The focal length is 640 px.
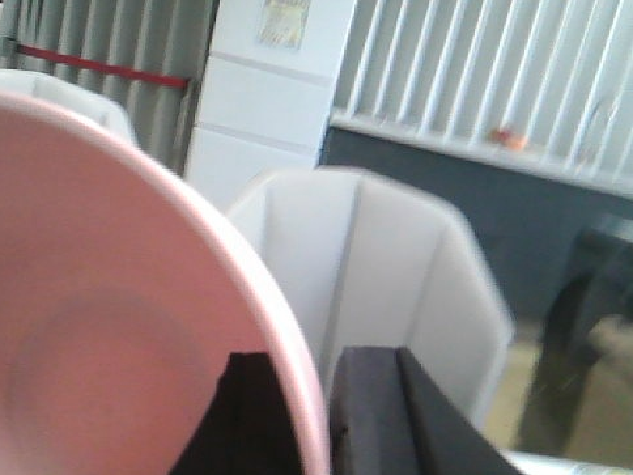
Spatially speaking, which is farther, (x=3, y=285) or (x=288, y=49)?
(x=288, y=49)

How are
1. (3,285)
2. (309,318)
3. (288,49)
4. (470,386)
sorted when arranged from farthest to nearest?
(288,49) > (309,318) > (470,386) > (3,285)

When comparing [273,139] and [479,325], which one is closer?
[479,325]

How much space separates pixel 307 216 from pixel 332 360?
0.233 m

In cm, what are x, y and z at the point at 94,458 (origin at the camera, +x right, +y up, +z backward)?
(-5.5, -5.5, -16.1)

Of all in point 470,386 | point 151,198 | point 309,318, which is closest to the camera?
point 151,198

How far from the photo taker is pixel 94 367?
0.159m

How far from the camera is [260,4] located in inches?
110.45

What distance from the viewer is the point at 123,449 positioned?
0.160 meters

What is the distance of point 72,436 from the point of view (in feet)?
0.530

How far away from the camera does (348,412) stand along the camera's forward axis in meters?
0.098

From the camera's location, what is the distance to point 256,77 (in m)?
2.880

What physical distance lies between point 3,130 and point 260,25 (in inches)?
112.84

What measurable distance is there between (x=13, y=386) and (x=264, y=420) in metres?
0.095

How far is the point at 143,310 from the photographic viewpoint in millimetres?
154

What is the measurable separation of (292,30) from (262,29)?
5.25 inches

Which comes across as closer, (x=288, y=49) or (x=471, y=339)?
(x=471, y=339)

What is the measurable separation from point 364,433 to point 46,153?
7.9 centimetres

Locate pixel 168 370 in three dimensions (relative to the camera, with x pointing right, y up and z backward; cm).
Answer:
(-3.6, -3.2, -15.7)

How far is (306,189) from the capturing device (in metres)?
1.030

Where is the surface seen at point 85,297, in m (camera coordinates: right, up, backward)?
(-0.056, -0.015, -0.156)

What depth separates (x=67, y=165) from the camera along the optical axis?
12.5cm

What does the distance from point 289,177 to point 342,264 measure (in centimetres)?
16.5
